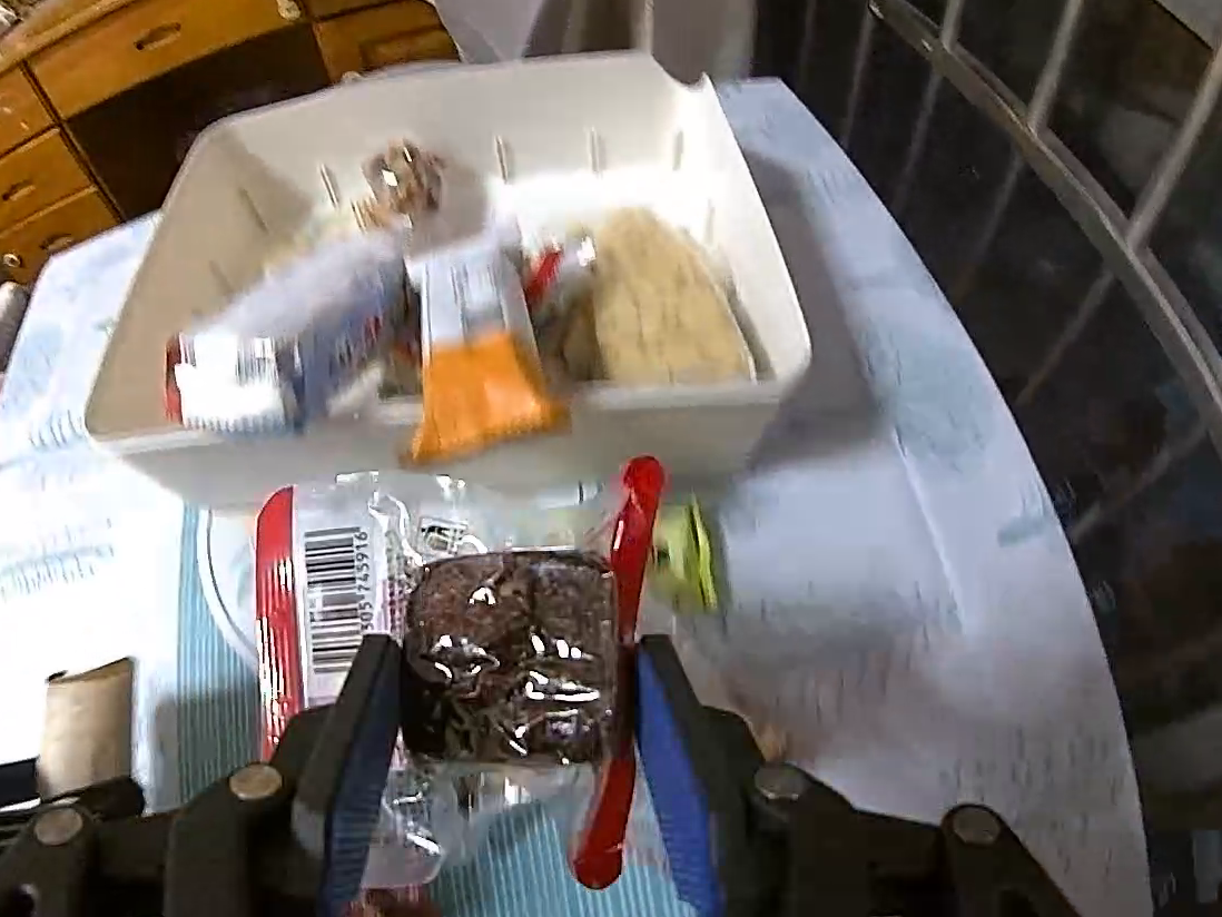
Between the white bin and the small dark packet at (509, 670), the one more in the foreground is the small dark packet.
